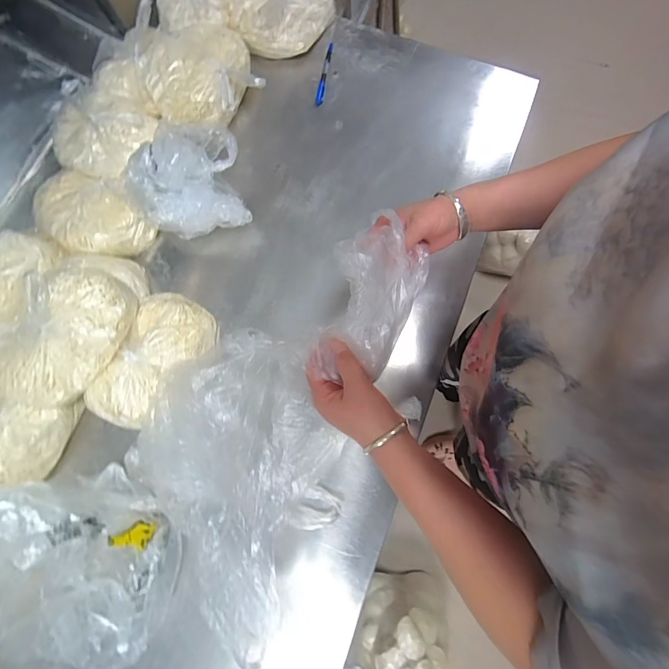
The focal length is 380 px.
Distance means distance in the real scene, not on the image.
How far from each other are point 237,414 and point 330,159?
1.551 feet

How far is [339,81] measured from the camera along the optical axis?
703 millimetres

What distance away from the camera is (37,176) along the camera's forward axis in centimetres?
70.3

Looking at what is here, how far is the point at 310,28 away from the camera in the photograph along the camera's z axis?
26.99 inches

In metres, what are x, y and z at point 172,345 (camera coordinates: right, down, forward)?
(-0.233, 0.013, 0.580)

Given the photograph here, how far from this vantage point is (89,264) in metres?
0.604

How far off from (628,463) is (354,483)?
1.467ft

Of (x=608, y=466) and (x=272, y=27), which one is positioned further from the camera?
(x=272, y=27)

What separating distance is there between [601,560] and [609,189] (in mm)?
222

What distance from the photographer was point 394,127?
67.9 cm

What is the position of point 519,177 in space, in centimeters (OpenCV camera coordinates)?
(20.2, -17.1, 38.5)

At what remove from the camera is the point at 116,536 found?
542 mm

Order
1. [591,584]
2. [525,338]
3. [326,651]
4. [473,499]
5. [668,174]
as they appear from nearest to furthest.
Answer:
[591,584], [668,174], [525,338], [473,499], [326,651]

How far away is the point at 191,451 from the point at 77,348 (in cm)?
21.1

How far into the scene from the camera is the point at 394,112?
2.237ft

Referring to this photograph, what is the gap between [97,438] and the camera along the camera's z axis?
24.88 inches

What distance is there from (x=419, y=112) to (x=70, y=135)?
611mm

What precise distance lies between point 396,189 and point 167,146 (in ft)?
1.274

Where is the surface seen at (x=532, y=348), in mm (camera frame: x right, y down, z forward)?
(141, 9, 260)

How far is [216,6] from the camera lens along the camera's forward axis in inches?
27.25

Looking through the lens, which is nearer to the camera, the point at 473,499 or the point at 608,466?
the point at 608,466

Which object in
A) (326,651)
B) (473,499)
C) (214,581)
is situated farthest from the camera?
(326,651)

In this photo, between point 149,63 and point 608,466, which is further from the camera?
point 149,63
